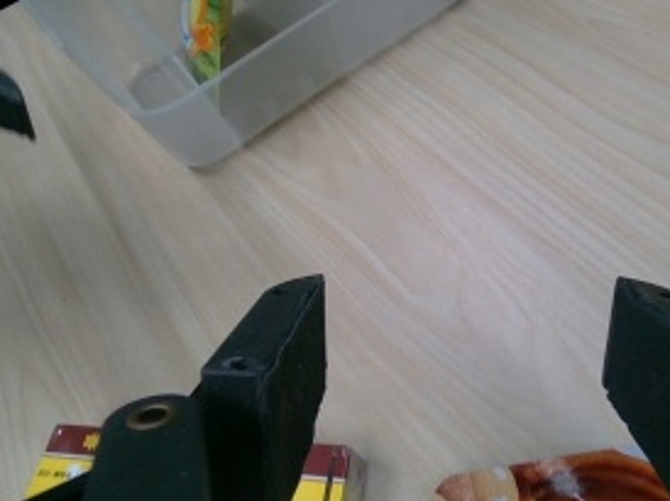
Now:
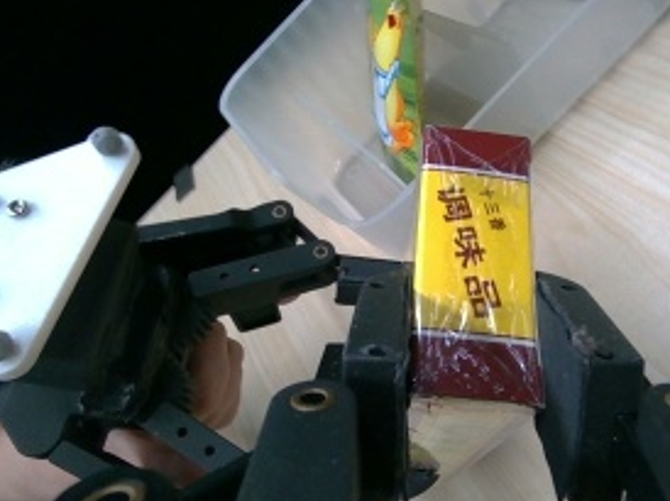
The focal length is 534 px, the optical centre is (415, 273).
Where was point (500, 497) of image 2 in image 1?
hidden
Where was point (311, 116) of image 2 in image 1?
[110, 7]
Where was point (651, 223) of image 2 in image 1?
[412, 163]
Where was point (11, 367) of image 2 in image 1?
out of view
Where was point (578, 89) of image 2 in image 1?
[375, 44]
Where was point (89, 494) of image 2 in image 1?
on the gripper
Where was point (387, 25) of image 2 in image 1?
out of view
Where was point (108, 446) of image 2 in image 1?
out of view
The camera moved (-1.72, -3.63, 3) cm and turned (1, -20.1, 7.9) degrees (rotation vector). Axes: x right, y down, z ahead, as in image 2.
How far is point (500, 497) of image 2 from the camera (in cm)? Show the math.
Match in image 1: hidden, so can't triangulate
Depth ~ 20.7 cm
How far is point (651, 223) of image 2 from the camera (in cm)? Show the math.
Match in image 1: (412, 163)
Lens distortion: small
Corrected for the turn = (412, 163) rotated by (-1, 20.1, -7.9) degrees = (590, 155)
Shift in y = 155 - 223 = -68 px
Pixels from centre = 155 - 273 = -118 px
Depth = (focal length * move down - pixels from centre * move ahead) / shift = (534 * (-3.63) - (-118) * 3) / (-68) = (-1938.42 - (-354)) / (-68) = -1584.42 / (-68) = 23.3 cm
